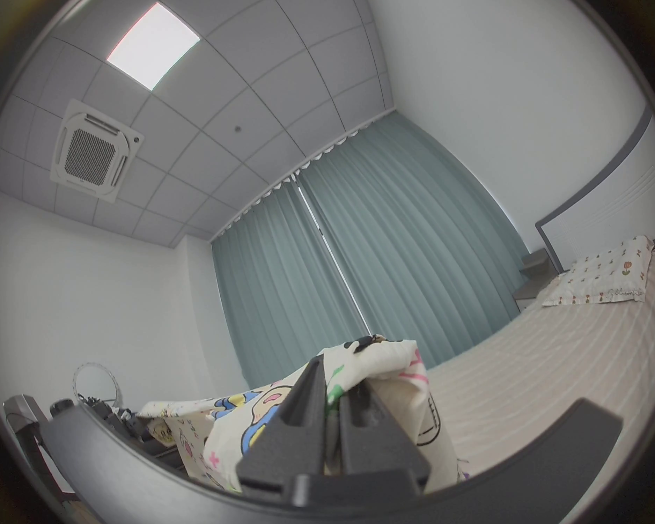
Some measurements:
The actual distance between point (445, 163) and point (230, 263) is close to 2.9 meters.
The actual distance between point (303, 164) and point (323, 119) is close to 0.6 meters.
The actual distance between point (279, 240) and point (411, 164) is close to 1.7 meters.
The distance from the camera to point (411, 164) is 1.6 meters.
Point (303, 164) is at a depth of 2.2 meters.
